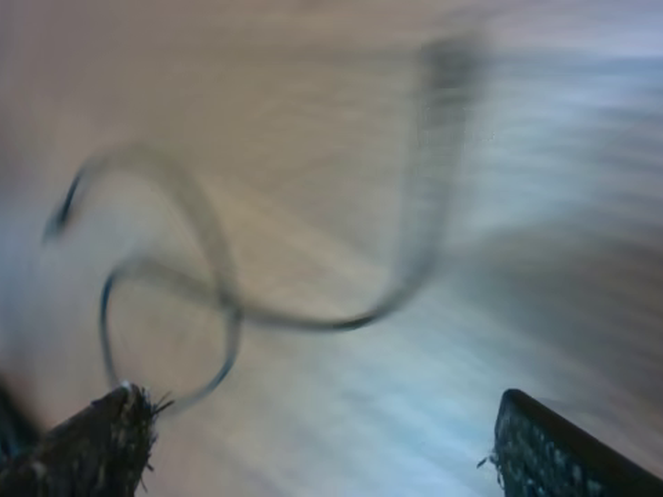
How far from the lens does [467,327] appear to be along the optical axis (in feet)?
0.696

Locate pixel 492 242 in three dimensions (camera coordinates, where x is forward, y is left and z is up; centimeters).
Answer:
(19.9, -7.1, 0.3)

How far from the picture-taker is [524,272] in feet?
0.637

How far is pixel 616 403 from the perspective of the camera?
0.183 metres

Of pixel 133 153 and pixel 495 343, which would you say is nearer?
pixel 495 343

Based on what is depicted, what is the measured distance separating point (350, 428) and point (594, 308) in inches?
5.86

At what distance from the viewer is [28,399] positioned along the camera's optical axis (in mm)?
511

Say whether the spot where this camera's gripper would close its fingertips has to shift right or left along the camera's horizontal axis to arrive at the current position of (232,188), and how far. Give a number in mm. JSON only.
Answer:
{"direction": "left", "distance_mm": 60}

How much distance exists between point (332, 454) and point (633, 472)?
0.771 feet

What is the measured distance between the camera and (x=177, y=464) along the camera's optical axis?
0.366m

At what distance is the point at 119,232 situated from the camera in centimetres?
35.2

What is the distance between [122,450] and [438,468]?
197mm

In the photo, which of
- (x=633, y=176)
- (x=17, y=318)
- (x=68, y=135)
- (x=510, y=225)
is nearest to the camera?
(x=633, y=176)

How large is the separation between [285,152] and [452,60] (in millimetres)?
101

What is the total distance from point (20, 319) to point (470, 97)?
51.4 centimetres

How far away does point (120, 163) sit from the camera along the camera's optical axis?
1.101 ft

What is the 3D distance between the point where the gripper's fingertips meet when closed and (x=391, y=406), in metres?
0.160

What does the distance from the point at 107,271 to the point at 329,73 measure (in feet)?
0.847

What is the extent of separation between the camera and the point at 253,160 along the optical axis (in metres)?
0.265

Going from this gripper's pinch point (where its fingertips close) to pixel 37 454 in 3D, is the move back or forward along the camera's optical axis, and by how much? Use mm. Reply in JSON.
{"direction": "back", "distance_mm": 29}

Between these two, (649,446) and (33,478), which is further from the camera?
(649,446)

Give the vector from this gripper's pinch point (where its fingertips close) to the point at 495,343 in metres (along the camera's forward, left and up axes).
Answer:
(0.111, -0.076, -0.009)

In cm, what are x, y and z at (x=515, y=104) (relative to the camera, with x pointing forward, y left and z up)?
(18.4, -7.6, 6.0)

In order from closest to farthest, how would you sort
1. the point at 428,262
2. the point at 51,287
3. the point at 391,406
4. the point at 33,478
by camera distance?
the point at 33,478 < the point at 428,262 < the point at 391,406 < the point at 51,287

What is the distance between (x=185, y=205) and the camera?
30.4cm

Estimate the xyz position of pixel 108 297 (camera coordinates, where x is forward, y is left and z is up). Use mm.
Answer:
(378, 189, -42)

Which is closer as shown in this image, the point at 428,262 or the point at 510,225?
the point at 510,225
